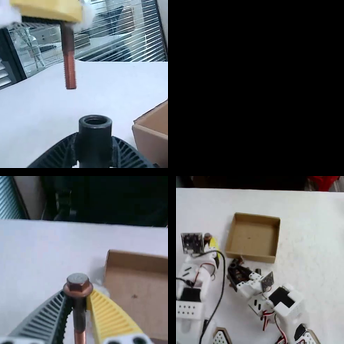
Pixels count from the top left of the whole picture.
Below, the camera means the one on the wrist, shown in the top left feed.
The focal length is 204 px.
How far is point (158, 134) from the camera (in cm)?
16.9
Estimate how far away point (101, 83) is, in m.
0.426
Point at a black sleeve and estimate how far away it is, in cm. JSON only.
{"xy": [94, 130], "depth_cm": 10.7}
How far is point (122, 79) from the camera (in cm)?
41.5
